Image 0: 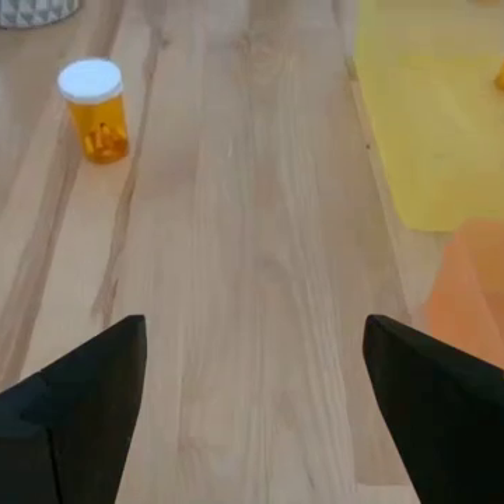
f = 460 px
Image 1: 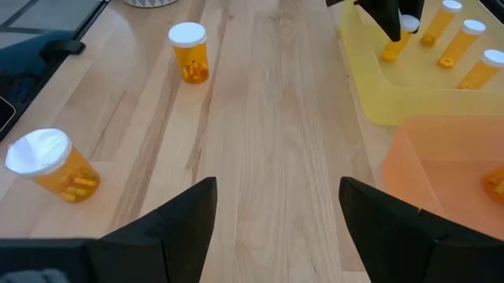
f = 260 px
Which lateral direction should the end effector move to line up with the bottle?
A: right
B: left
A
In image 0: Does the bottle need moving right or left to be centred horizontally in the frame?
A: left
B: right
B
